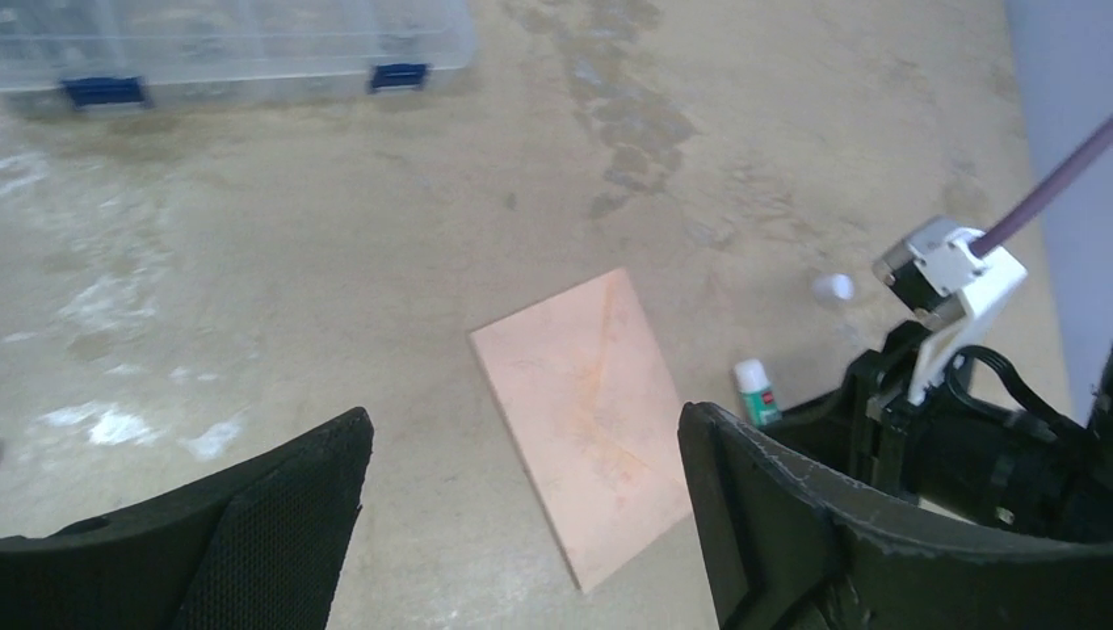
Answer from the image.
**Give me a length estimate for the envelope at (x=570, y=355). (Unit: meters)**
roughly 0.160 meters

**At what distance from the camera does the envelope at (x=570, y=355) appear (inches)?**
roughly 13.2 inches

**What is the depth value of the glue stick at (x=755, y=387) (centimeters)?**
roughly 36.7 centimeters

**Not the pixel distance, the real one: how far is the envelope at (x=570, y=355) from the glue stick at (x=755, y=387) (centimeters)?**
roughly 12.7 centimeters

